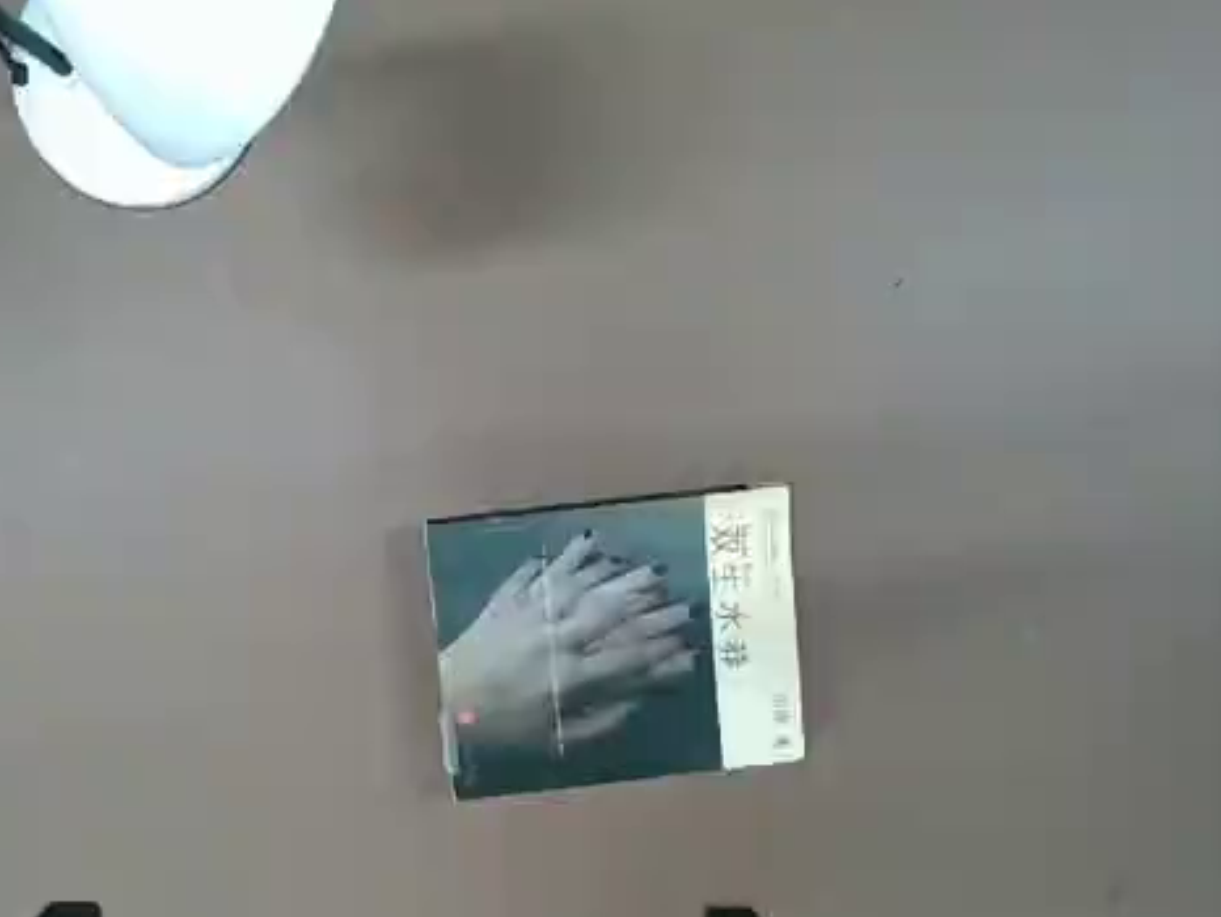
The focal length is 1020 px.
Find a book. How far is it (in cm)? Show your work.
Pixel: (611, 635)
Endpoints: (439, 659), (794, 624)
Size in the image = sqrt((794 - 439)^2 + (659 - 624)^2) = 357 px
Actual size ≈ 20.8 cm
Depth = focal length * actual size / size in the image = 1020 * 20.8 / 357 = 59.4 cm
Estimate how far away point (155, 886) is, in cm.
64.6
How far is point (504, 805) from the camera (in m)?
0.633
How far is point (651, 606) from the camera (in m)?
0.588
